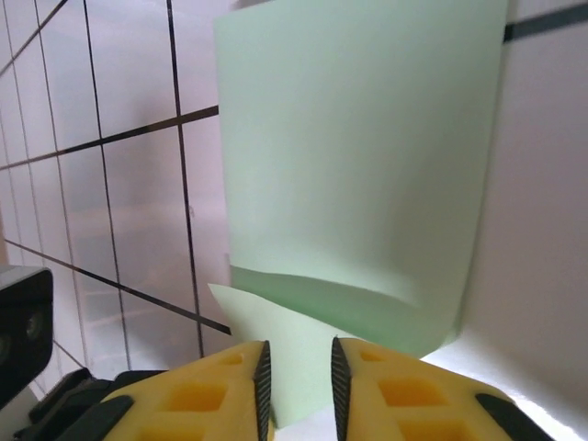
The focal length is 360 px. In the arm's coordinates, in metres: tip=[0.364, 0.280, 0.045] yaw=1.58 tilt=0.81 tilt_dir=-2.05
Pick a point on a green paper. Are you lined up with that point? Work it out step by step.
Green paper: pixel (300, 339)
Going straight down, the gripper lands at: (370, 321)
Error right in the image ~ -0.031 m
Error up in the image ~ -0.015 m
Image right, in the arm's axes = (cos(yaw), sin(yaw)) = (cos(1.58), sin(1.58)) = (-0.009, 1.000)
Image up, in the arm's axes = (-sin(yaw), cos(yaw)) = (-1.000, -0.009)
Move = error right * image right + error up * image up = -0.031 * (-0.009, 1.000) + (-0.015) * (-1.000, -0.009) = (0.015, -0.031) m
Target = tip + move = (0.364, 0.280) + (0.015, -0.031) = (0.379, 0.249) m
Distance to move = sqrt(0.015**2 + (-0.031)**2) = 0.034 m
Lined up (within 0.02 m)? 0.034 >= 0.02, so no
